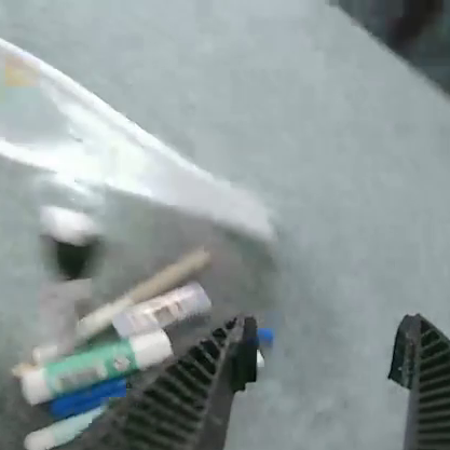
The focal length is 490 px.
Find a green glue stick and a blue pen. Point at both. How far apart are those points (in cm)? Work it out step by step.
Green glue stick: at (116, 358), depth ~ 29.1 cm
Blue pen: at (79, 401), depth ~ 27.9 cm
Gap in the image plane ~ 2.7 cm
Depth gap = 29.1 - 27.9 = 1.2 cm
Distance = sqrt(gap in the image plane**2 + depth gap**2) = sqrt(2.7**2 + 1.2**2) = 3.0 cm
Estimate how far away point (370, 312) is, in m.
0.37
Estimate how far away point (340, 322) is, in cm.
35.8
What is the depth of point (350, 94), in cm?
47.3
